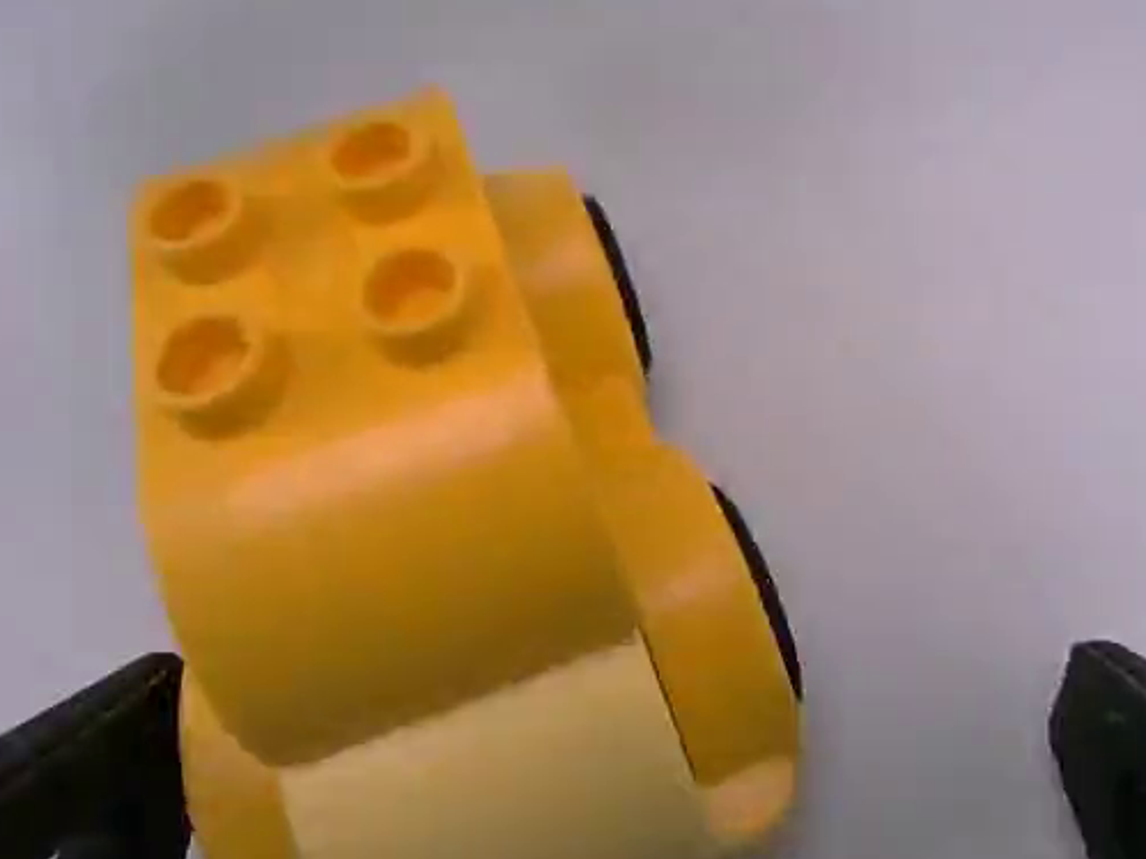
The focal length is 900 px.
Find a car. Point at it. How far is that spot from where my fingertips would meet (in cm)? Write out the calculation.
Where the fingertips would meet: pixel (631, 699), depth ≈ 9.5 cm
Car: pixel (416, 499), depth ≈ 6.9 cm
Ahead = object depth − fingertip depth = 6.9 − 9.5 = -2.6 cm
Right of the fingertips ≈ -1.7 cm
Down from the fingertips ≈ -2.5 cm
Distance = √(ahead² + right² + down²) = √((-2.6)² + (-1.7)² + (-2.5)²) = 4.0 cm
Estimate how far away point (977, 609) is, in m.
0.113
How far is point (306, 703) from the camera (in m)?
0.071
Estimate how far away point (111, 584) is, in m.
0.129
